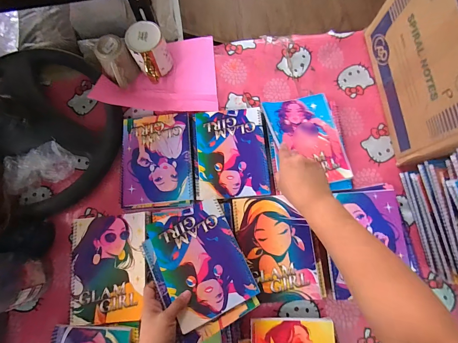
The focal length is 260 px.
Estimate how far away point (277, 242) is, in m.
0.508
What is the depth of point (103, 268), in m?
0.504
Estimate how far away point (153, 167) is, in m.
0.567
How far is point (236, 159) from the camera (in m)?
0.562
